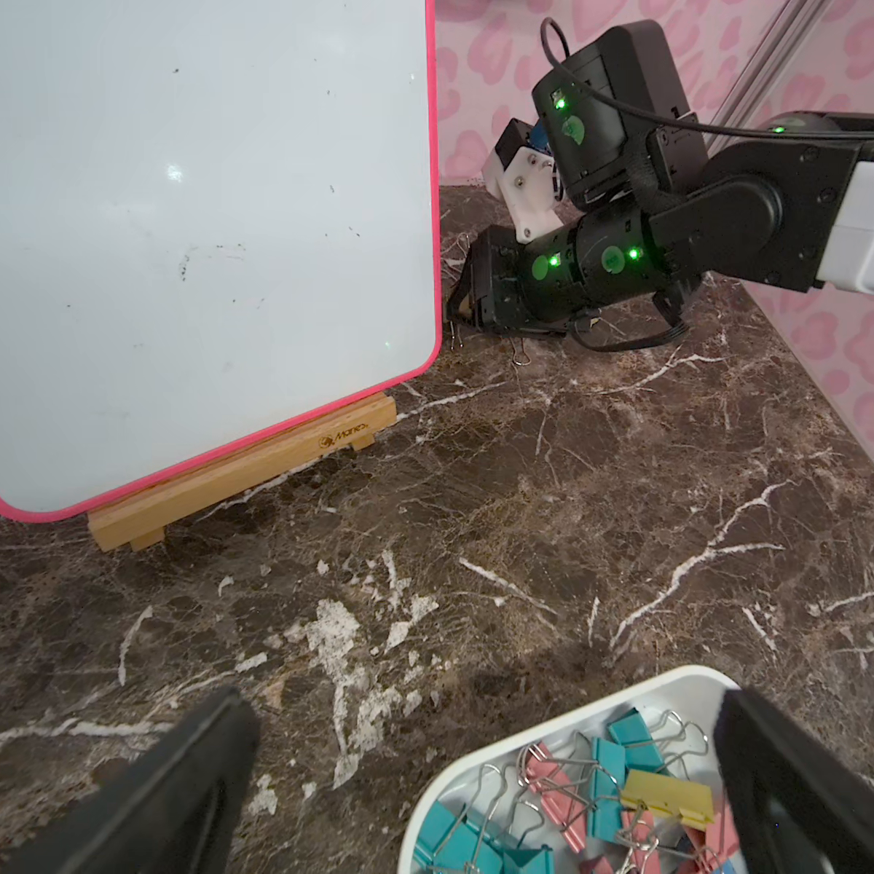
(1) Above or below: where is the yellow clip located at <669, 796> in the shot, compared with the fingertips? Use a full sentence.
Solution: In the shot, the yellow clip located at <669, 796> is below the fingertips.
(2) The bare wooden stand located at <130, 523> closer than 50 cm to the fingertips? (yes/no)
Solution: yes
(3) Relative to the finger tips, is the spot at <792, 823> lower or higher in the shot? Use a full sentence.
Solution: The spot at <792, 823> is lower in the shot.
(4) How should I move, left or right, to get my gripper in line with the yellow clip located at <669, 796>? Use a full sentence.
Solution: Relative to the end effector, the yellow clip located at <669, 796> falls on the right.
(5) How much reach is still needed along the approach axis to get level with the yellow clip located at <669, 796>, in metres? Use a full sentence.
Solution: The approach-axis offset between the TCP and the yellow clip located at <669, 796> is 0.113 m.
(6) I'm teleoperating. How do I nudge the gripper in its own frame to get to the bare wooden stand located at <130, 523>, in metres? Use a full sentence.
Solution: In the gripper's frame, the offset from the fingertips to the bare wooden stand located at <130, 523> is 0.198 m to the left, 0.076 m down and 0.161 m forward.
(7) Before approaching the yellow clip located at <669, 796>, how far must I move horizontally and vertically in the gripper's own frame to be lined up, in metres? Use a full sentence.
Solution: In the gripper frame, pointing the fingers straight at the yellow clip located at <669, 796> calls for a shift of 0.113 m to the right and 0.235 m down.
